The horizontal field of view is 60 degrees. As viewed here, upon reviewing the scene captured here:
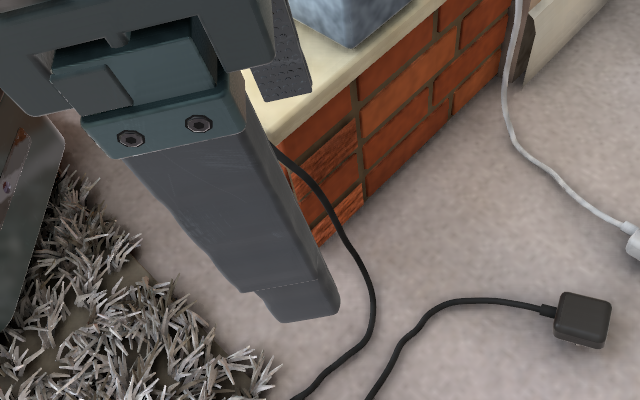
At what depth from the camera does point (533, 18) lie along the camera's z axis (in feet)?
1.952

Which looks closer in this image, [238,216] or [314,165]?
[238,216]

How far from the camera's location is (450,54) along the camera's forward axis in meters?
0.558

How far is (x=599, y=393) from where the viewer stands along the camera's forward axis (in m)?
0.476

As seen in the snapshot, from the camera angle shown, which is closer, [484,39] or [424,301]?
[424,301]

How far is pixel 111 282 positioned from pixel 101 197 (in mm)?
122

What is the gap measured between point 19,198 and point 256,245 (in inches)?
20.04

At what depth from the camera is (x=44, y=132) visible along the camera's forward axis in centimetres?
61.6

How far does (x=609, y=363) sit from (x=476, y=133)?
0.921ft

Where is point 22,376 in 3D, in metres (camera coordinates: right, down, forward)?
(-0.290, 0.172, 0.541)

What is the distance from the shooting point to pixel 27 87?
0.306 ft

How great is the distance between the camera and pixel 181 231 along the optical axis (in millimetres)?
619

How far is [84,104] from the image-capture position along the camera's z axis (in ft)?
0.310

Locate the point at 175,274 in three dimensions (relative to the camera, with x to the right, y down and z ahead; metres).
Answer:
(-0.154, 0.079, 0.590)

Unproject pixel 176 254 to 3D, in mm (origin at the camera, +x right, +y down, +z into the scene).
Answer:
(-156, 59, 604)

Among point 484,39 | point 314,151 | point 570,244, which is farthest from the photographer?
point 484,39

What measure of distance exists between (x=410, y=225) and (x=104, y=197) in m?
0.360

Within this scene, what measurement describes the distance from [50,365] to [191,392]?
0.506ft

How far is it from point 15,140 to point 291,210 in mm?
522

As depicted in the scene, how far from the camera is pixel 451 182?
0.612 metres

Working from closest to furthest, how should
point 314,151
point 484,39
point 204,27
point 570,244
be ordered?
point 204,27 < point 314,151 < point 570,244 < point 484,39

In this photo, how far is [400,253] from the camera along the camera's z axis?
572mm

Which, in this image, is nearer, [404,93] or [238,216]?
[238,216]
